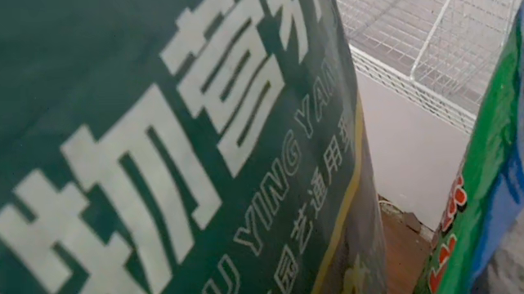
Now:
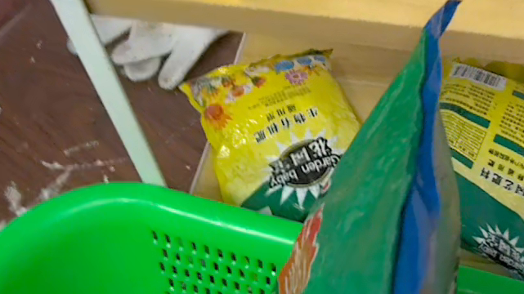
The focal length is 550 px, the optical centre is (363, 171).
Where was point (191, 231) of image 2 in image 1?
out of view
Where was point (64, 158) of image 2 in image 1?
out of view
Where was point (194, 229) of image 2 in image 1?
out of view
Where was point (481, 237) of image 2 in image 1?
out of view
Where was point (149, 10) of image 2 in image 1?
out of view
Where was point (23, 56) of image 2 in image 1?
out of view
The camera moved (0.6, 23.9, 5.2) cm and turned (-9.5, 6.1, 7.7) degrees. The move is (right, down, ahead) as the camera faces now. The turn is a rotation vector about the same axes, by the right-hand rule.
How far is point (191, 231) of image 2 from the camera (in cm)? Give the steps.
Match in image 1: out of view, so can't triangulate
Depth by eye: about 27.7 cm
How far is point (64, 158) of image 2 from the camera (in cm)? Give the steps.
Match in image 1: out of view, so can't triangulate
Depth by eye: about 40.0 cm
